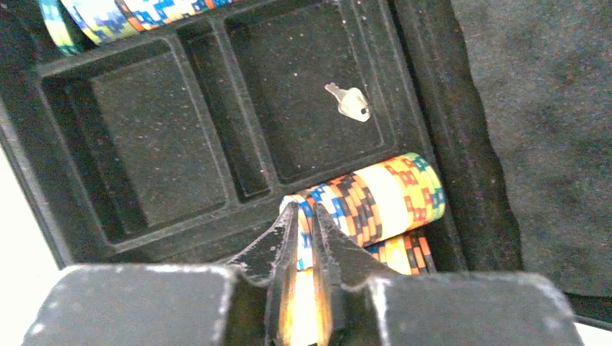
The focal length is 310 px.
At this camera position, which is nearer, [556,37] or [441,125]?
[556,37]

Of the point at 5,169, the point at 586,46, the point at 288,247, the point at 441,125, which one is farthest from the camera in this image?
the point at 5,169

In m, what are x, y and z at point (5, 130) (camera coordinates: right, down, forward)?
(-0.140, -0.019, 0.142)

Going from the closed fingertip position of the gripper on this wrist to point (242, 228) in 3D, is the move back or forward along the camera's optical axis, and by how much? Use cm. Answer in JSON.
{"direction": "forward", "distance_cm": 3.2}

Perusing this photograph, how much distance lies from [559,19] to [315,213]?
127 millimetres

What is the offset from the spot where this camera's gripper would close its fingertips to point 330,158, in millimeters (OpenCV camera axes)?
(15, -26, 39)

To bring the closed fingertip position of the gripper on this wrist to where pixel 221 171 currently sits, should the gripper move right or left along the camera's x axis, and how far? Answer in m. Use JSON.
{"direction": "left", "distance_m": 0.047}

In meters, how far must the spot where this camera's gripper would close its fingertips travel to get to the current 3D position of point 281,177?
0.035

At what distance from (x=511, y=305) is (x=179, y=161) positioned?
0.180 m

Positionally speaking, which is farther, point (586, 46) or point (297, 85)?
point (297, 85)

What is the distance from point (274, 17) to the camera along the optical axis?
0.581 feet

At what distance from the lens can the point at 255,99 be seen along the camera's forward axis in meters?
0.179

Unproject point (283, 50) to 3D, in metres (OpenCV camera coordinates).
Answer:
(-0.014, -0.072, 0.181)

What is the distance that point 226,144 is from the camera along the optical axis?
0.178 meters

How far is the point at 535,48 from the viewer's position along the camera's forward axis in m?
0.133

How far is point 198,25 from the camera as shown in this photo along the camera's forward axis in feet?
0.528

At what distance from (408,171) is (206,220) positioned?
4.30 inches

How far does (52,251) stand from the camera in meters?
0.149

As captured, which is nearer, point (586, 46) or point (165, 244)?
point (586, 46)

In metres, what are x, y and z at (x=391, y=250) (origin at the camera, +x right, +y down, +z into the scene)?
(0.044, 0.041, 0.167)

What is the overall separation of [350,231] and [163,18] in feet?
0.459

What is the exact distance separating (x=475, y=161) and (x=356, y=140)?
0.065 m

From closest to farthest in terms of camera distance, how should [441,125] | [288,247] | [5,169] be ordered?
[288,247] < [441,125] < [5,169]

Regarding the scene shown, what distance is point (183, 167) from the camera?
183 millimetres

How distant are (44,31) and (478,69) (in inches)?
8.96

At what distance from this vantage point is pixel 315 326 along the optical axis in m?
0.162

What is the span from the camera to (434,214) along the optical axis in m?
0.160
